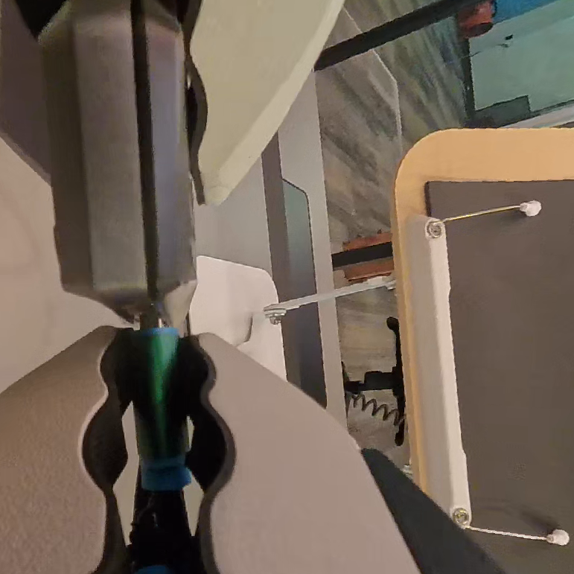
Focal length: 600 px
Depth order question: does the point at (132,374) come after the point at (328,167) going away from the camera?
Nope
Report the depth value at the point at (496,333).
Approximately 17.9 inches
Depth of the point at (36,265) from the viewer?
Approximately 13.0 inches
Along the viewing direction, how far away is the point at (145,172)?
Approximately 3.2 inches
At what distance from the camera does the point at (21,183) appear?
Approximately 13.1 inches
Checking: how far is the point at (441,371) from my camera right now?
Approximately 16.4 inches
